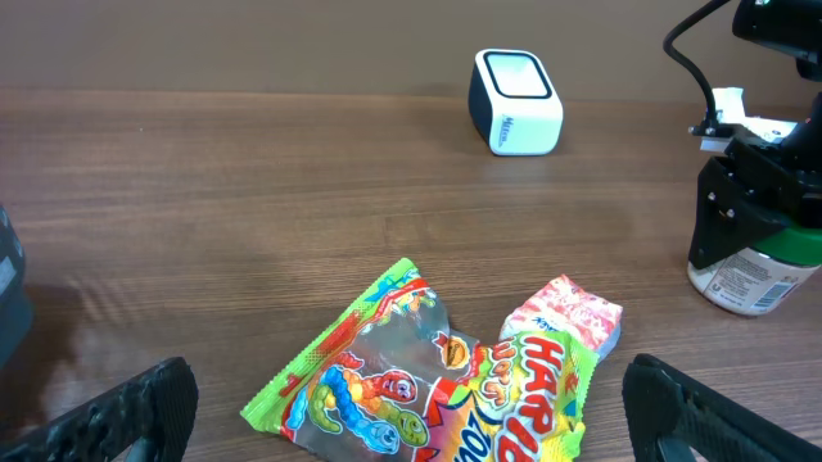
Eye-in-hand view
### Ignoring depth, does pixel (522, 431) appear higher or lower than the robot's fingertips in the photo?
lower

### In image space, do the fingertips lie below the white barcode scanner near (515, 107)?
yes

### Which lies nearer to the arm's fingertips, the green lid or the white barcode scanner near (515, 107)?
green lid

